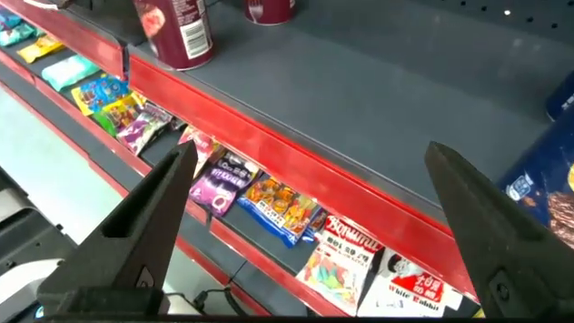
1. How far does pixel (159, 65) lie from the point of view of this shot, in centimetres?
32.0 centimetres
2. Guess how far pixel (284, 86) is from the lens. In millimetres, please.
295 millimetres
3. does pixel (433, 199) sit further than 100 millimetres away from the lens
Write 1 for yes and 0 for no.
1
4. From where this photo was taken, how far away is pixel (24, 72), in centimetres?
102.7 centimetres
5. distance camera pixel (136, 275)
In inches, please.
3.1 inches
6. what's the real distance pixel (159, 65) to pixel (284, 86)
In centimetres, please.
14.0 centimetres
